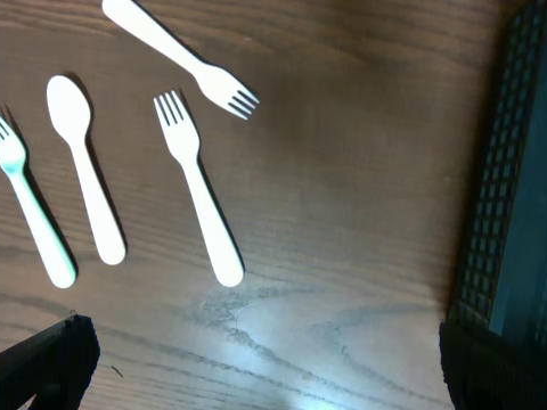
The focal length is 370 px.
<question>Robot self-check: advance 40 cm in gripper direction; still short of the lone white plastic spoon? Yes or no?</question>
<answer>no</answer>
